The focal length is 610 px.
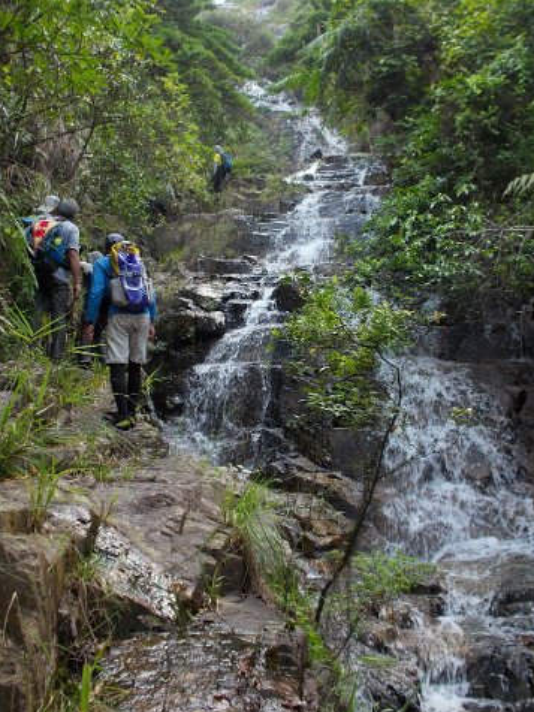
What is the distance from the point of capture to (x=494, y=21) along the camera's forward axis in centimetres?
1116

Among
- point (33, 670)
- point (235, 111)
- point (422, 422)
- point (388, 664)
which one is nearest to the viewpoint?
point (33, 670)

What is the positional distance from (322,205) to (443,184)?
16.0 ft

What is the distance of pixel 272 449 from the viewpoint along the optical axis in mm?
8543

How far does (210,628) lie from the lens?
10.3 feet

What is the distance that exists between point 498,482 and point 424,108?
8.65 m

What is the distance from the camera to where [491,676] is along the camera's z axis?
4.72 metres

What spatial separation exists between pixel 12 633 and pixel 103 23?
4.23 metres

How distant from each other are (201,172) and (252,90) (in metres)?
12.3

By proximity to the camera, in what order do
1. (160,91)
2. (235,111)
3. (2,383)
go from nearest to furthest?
(2,383)
(160,91)
(235,111)

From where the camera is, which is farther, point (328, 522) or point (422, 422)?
point (422, 422)

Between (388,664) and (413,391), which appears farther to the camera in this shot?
(413,391)

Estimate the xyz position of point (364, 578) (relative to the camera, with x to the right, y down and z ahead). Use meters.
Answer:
(0.68, 1.55, 4.38)

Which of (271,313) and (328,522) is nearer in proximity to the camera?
(328,522)

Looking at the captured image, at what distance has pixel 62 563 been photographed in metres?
2.61

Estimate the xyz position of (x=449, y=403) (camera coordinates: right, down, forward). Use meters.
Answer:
(2.60, 0.66, 8.79)

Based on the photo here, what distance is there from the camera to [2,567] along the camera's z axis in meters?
2.22

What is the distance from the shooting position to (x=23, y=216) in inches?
297

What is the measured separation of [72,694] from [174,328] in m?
8.47

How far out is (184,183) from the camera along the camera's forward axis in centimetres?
1272

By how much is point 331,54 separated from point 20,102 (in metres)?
9.71

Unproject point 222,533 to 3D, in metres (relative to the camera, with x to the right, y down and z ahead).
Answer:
(-0.28, 1.11, 3.90)

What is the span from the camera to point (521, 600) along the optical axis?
5.70 metres
